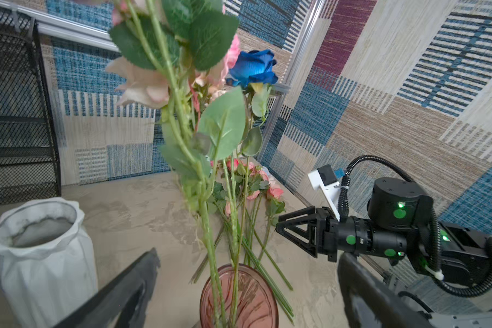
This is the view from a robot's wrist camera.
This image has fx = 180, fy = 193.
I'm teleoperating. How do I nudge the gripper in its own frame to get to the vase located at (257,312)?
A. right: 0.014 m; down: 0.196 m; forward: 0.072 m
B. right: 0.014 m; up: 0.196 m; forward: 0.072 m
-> A
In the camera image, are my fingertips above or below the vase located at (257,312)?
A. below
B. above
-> B
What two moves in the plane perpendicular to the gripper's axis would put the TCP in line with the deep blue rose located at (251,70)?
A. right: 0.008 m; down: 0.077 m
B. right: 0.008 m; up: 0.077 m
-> B
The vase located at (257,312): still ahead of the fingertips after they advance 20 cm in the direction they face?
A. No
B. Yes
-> A
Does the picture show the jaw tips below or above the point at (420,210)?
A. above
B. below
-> B
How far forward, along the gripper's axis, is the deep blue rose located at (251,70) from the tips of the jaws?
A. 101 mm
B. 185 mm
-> B
